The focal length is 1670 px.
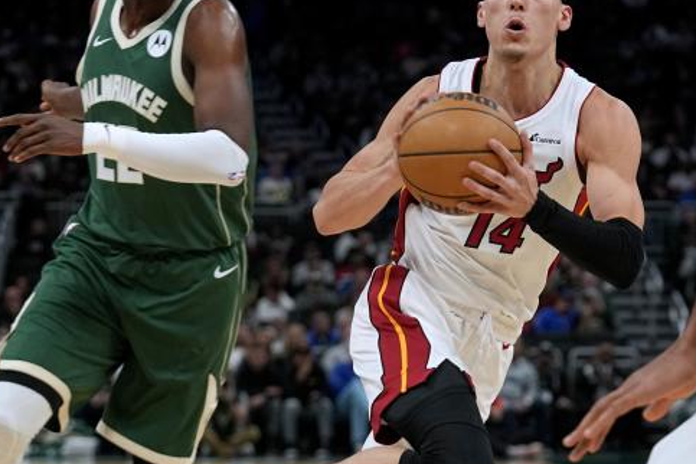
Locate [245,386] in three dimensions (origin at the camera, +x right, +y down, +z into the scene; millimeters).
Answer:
(-1062, 1610, 17387)

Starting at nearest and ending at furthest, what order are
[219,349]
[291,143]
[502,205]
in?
[502,205], [219,349], [291,143]

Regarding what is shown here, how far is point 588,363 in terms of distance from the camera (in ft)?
60.7

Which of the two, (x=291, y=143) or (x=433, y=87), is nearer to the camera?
(x=433, y=87)

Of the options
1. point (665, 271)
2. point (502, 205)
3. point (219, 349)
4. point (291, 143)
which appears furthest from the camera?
point (291, 143)

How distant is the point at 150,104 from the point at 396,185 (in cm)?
103

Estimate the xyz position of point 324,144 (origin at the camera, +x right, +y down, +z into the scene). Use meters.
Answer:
(-0.35, -1.35, 26.05)

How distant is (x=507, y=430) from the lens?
58.3ft

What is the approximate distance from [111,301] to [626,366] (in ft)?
46.8

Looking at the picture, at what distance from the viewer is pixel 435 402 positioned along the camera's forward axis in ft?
14.0

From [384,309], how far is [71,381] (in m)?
1.04

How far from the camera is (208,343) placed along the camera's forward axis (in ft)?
17.2

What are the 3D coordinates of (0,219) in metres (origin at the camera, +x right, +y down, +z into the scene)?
(-4.38, -0.15, 21.39)

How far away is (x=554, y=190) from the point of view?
4.66 m

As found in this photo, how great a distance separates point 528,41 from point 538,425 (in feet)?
44.6

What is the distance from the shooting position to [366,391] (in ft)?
14.7

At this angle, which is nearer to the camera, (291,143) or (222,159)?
(222,159)

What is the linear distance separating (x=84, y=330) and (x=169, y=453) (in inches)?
18.8

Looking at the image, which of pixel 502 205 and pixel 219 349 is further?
pixel 219 349

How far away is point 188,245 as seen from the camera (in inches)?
205

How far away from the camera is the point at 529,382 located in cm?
1781

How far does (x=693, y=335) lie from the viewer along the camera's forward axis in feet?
9.19

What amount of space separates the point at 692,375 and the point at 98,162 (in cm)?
280
